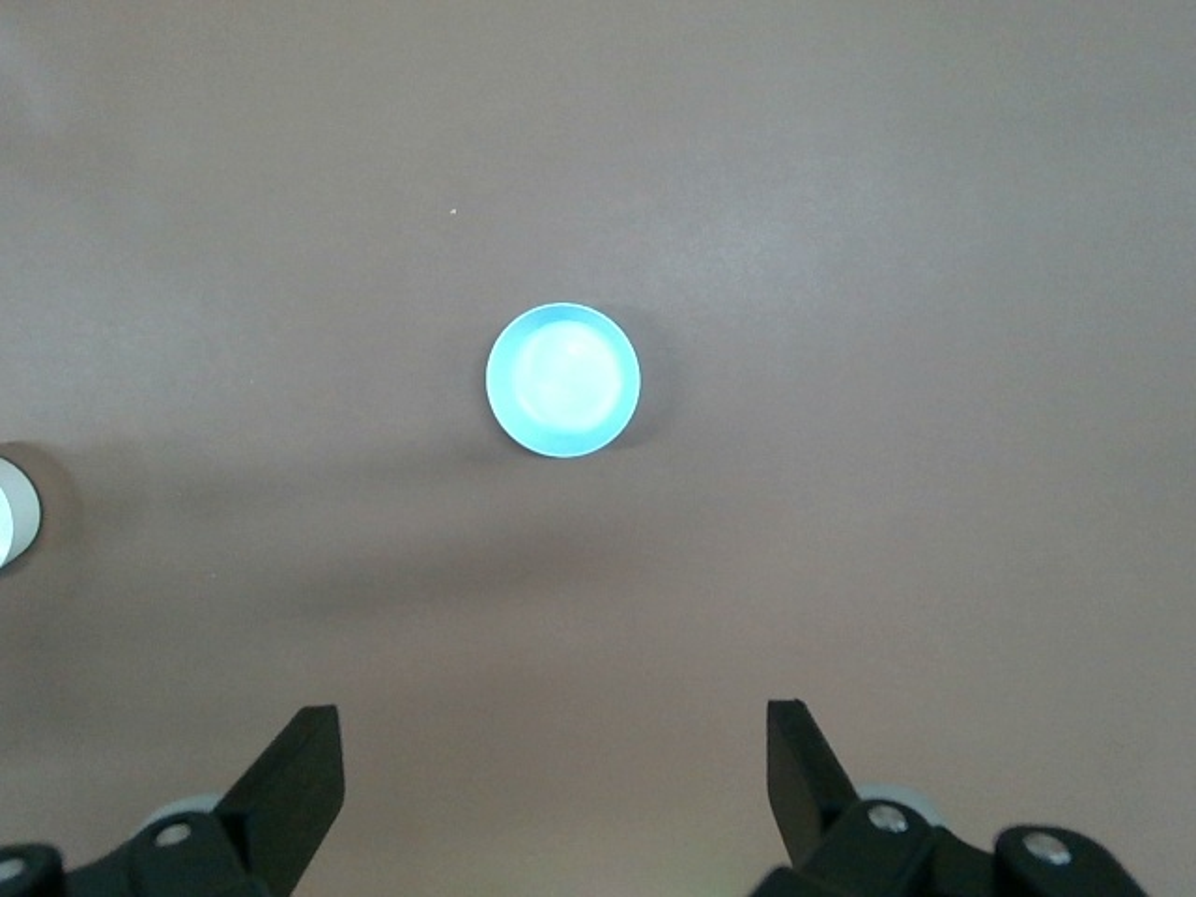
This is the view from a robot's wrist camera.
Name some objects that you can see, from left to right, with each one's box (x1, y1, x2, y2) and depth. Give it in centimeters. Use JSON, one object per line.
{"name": "white cup", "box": [0, 458, 41, 568], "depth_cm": 59.5}
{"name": "light blue bowl", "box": [486, 303, 641, 458], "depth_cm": 60.6}

